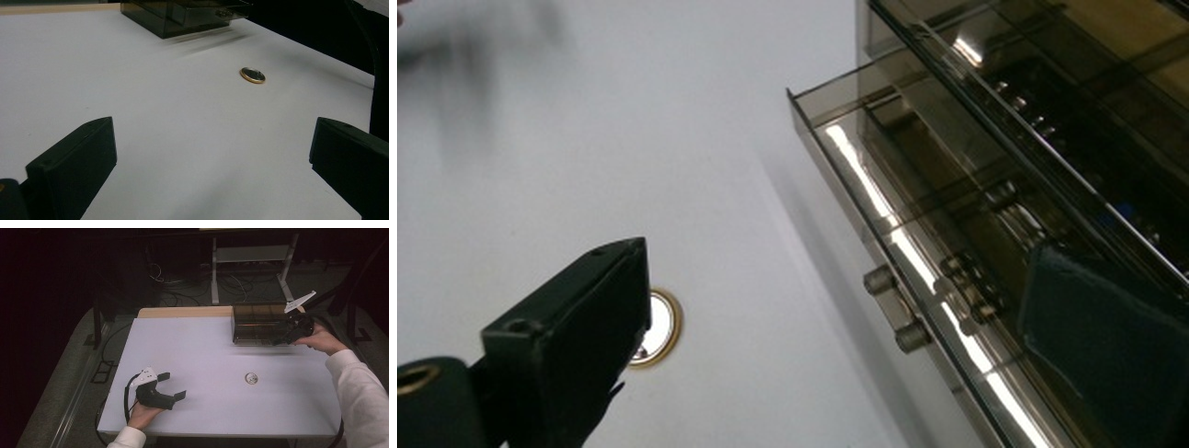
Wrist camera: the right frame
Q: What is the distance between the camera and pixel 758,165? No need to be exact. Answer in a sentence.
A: It's 10 inches away.
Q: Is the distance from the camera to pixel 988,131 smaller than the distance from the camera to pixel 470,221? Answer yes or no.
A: Yes
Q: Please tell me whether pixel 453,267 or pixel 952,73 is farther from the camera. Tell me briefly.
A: Looks like pixel 453,267.
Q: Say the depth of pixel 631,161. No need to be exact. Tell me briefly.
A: Somewhere near 11 inches.
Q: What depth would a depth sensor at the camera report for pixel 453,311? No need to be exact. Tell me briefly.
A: Around 10 inches.
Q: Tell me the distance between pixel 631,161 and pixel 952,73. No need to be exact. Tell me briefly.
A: About 9 inches apart.
